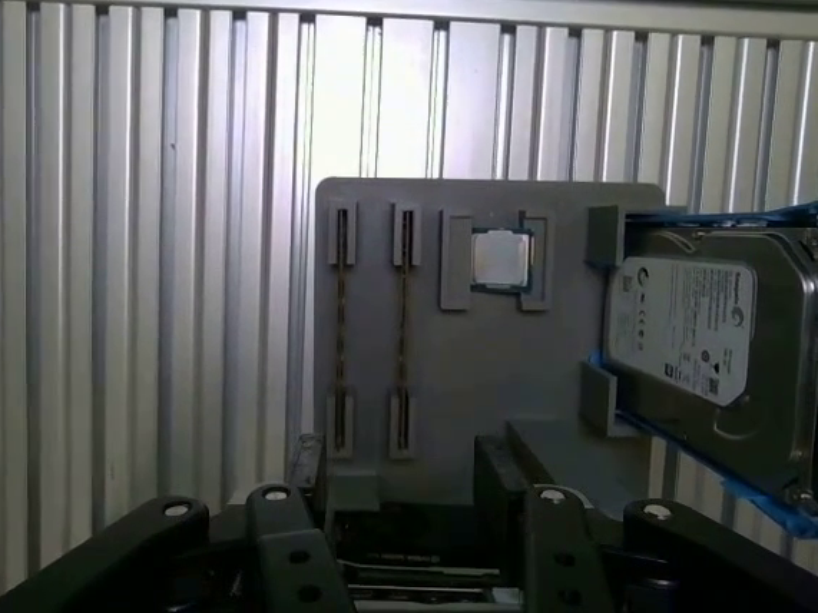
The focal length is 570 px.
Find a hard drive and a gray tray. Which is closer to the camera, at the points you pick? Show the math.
Hard drive: pixel (705, 341), depth ≈ 24.0 cm
Gray tray: pixel (473, 398), depth ≈ 33.6 cm
Depths: 24.0 < 33.6
Closer: hard drive
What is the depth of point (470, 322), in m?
0.333
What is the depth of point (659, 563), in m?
0.098
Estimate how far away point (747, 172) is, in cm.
33.7
